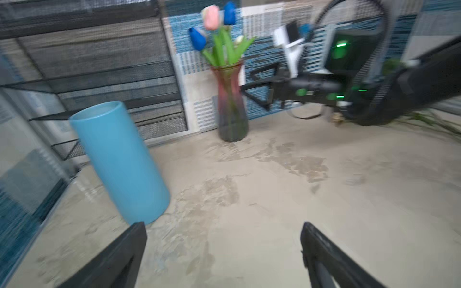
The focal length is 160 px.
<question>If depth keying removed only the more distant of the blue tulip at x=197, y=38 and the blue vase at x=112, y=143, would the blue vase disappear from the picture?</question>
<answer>No</answer>
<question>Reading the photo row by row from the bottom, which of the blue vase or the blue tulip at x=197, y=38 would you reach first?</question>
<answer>The blue vase</answer>
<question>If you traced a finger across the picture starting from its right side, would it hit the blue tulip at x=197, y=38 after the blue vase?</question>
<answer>No</answer>
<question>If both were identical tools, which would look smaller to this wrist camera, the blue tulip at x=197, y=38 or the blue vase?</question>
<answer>The blue tulip</answer>
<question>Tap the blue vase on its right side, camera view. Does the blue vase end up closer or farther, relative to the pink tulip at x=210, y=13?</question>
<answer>Farther</answer>
